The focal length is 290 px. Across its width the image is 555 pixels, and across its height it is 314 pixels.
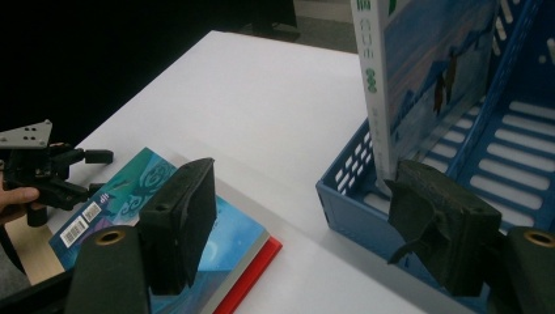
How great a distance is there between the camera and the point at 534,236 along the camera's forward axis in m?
0.065

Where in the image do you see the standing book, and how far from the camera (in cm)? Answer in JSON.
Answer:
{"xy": [419, 72], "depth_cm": 23.2}

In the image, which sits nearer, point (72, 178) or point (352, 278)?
point (352, 278)

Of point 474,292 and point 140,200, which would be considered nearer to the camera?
point 474,292

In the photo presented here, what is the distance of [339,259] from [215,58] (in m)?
0.475

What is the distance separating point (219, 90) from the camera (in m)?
0.519

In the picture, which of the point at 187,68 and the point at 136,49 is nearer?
the point at 187,68

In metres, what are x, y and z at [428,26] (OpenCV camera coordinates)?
(0.115, -0.099, 0.214)

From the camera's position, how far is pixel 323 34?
1668mm

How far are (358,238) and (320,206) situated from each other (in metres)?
0.064

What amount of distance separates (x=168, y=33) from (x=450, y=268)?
131.4cm

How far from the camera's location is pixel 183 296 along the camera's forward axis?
26.4 cm

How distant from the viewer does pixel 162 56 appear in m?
1.167

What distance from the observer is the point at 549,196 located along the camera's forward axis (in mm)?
263

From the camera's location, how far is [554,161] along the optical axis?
0.922 ft

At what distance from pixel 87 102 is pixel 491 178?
1.117 meters

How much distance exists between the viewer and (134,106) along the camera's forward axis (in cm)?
57.2

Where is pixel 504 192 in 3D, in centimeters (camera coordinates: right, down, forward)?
(22.3, 3.5, 27.7)
